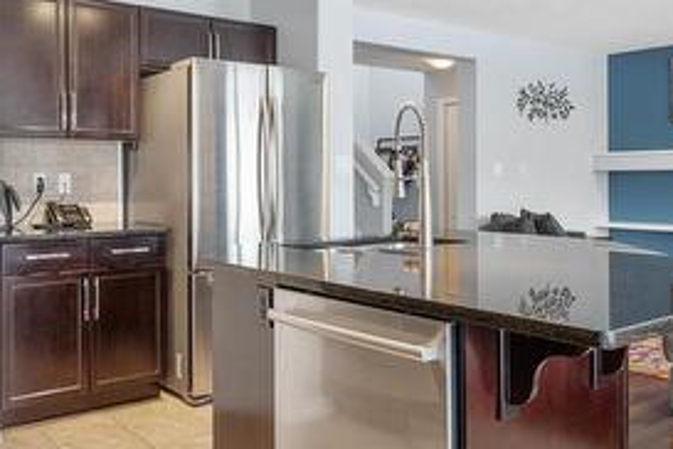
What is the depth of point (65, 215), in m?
3.84
